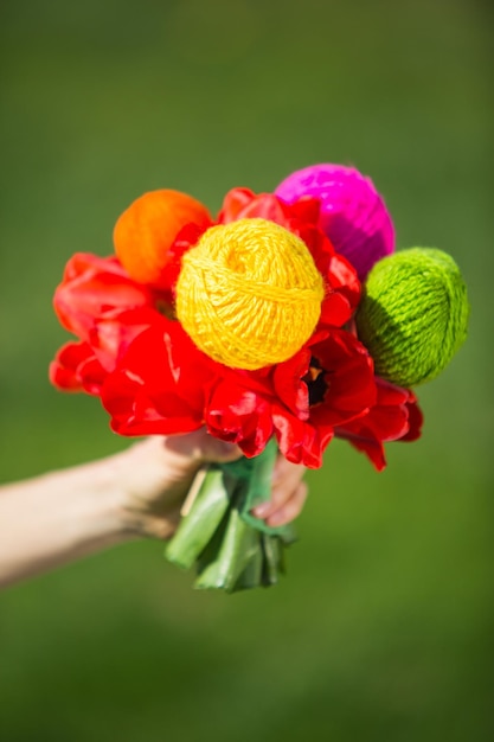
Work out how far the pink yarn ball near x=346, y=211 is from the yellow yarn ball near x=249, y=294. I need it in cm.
Approximately 11 cm.

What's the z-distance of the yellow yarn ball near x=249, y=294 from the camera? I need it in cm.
Somewhere near 73 cm.

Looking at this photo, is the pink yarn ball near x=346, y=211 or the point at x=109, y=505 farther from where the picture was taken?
Farther: the point at x=109, y=505

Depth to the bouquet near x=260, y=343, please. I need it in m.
About 0.74 m from the camera.

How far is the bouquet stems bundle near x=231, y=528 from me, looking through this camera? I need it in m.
0.93 m, roughly.

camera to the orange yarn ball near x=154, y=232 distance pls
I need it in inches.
32 in from the camera.

